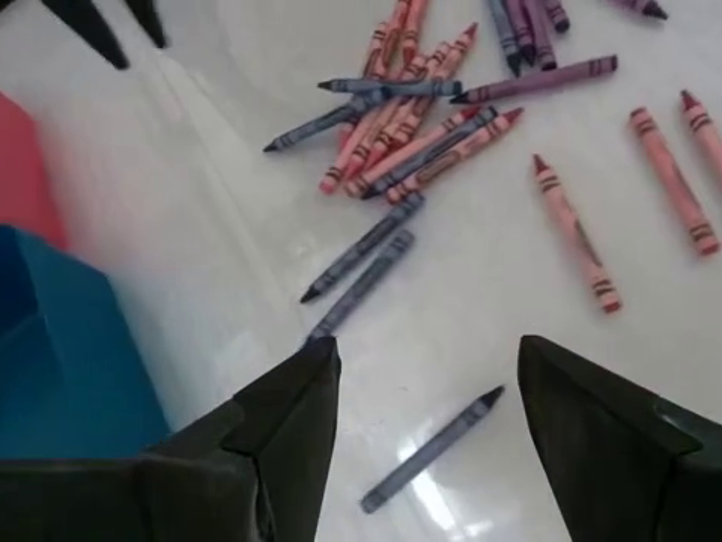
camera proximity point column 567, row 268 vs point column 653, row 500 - point column 653, row 500
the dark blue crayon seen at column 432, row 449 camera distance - 24.7 cm
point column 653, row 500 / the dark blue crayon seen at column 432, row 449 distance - 19.9 cm
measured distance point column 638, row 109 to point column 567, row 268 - 9.7 cm
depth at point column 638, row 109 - 25.9 cm
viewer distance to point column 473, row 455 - 24.1 cm
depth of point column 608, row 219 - 25.3 cm
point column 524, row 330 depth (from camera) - 25.2 cm
